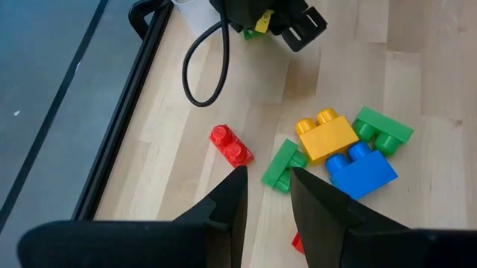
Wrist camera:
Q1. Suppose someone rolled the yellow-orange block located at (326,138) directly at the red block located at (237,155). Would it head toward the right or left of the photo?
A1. left

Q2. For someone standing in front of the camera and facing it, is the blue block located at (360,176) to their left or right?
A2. left

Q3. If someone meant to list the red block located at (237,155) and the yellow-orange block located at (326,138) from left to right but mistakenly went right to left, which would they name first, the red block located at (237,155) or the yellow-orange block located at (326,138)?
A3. the yellow-orange block

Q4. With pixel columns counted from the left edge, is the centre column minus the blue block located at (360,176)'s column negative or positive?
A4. negative

